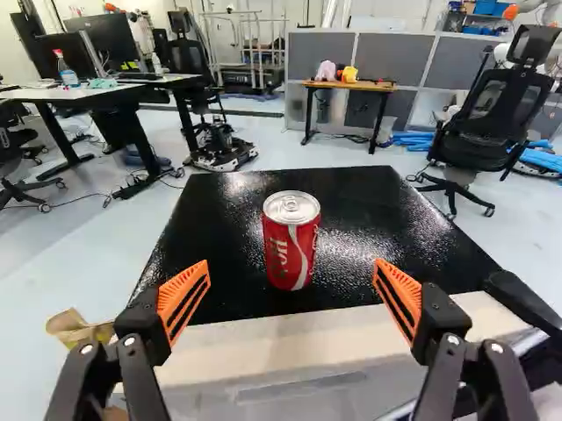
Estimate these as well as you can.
How much farther than the office chair at x=480, y=132 is the small wooden table at x=350, y=85 from the camera?
83 centimetres farther.
the camera and the red drink can at x=291, y=241 more than 26 centimetres apart? Yes or no?
no
Report the depth value at the surface at x=258, y=97.
Depth: 493 centimetres.
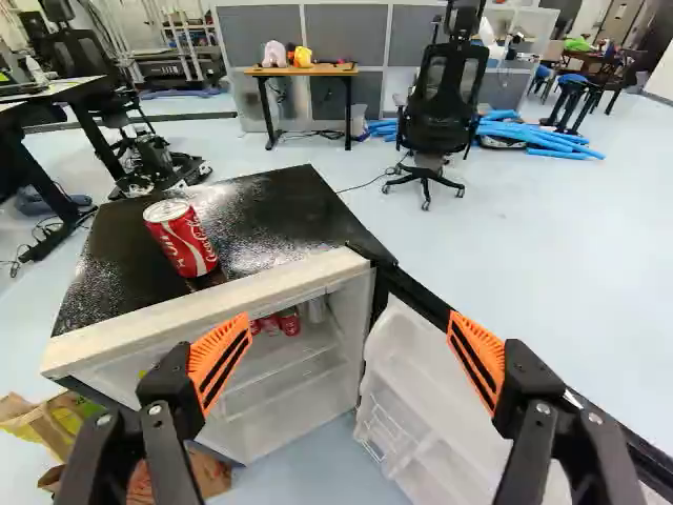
How much farther than the silver can at x=315, y=309 is the small wooden table at x=302, y=71 from the camera?
149 centimetres farther.
the camera and the surface at x=331, y=138 more than 600 centimetres apart? Yes or no?
no
Report the depth value at the surface at x=384, y=401.
Depth: 50 centimetres.
